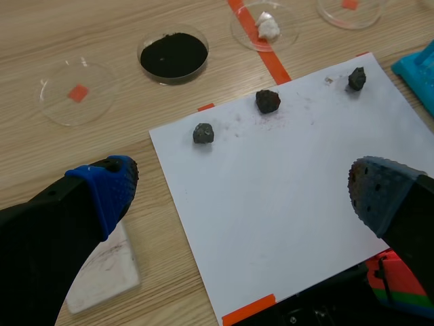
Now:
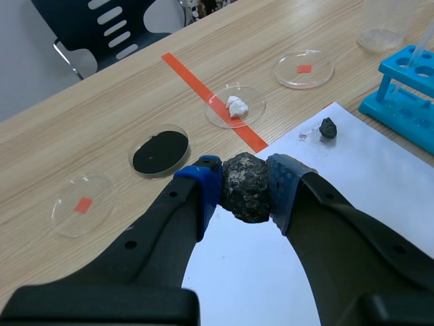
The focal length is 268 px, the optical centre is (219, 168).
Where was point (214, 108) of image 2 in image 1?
[242, 21]
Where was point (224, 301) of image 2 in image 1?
[217, 220]
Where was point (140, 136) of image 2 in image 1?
[151, 31]
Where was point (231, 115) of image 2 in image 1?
[259, 35]
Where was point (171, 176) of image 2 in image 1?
[180, 87]
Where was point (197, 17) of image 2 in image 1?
out of view
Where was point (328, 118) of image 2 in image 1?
[361, 68]
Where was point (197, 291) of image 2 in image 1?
[193, 206]
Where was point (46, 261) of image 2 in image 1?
[33, 143]
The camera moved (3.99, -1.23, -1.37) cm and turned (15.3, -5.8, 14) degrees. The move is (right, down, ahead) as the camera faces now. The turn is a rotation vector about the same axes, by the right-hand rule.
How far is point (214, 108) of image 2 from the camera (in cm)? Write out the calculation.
Same point in image 1: (242, 21)
Lens distortion: small
Without the rotation = (242, 21) rotated by (-15.3, 5.8, -14) degrees = (241, 99)
Disparity in x = 241 − 214 = 27 px
Pixels from centre = 241 − 219 = 22 px
Depth = (focal length × move right − pixels from centre × move ahead) ÷ disparity = (268 × 3.99 − 22 × (-1.37)) ÷ 27 = (1069.32 − (-30.14)) ÷ 27 = 1099.46 ÷ 27 = 40.7 cm
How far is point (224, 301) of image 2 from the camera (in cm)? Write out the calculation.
Same point in image 1: (217, 220)
Lens distortion: small
Without the rotation = (217, 220) rotated by (-15.3, 5.8, -14) degrees = (269, 296)
Disparity in x = 269 − 224 = 45 px
Pixels from centre = 269 − 219 = 50 px
Depth = (focal length × move right − pixels from centre × move ahead) ÷ disparity = (268 × 3.99 − 50 × (-1.37)) ÷ 45 = (1069.32 − (-68.5)) ÷ 45 = 1137.82 ÷ 45 = 25.3 cm
